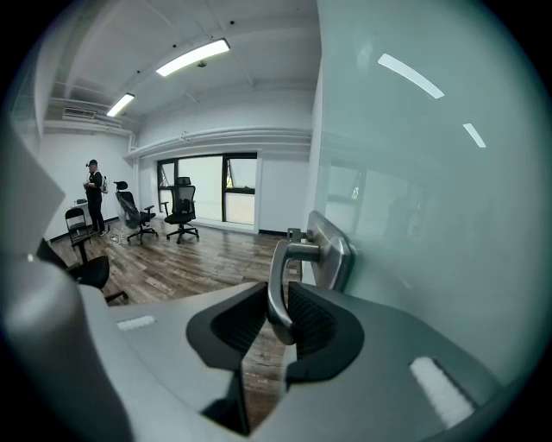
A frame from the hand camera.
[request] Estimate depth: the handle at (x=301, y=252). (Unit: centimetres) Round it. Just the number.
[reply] 15
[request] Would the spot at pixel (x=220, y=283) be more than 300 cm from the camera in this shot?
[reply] no
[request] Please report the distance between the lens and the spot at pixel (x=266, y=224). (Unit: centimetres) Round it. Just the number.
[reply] 275
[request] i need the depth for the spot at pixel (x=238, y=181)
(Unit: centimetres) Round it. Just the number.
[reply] 284
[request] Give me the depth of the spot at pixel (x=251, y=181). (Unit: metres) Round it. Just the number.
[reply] 2.80
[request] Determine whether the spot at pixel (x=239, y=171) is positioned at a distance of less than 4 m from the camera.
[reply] yes
